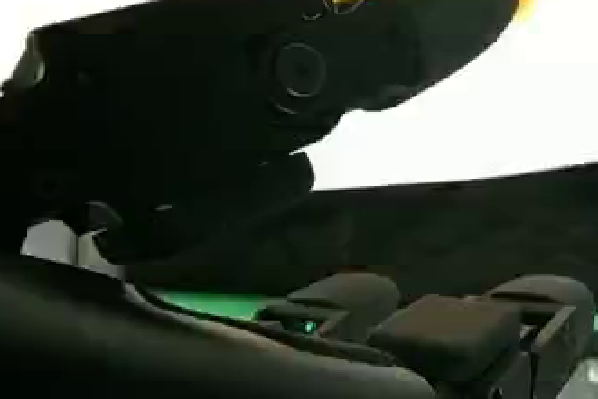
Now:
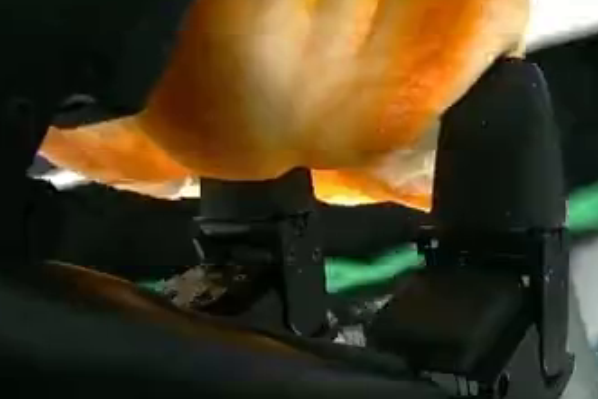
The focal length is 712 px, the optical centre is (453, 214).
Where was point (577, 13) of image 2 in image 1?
out of view
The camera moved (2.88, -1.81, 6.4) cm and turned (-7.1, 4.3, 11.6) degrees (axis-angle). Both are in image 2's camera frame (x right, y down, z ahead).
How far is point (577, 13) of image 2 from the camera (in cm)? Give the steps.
Match in image 1: out of view, so can't triangulate
Depth ≈ 40.4 cm
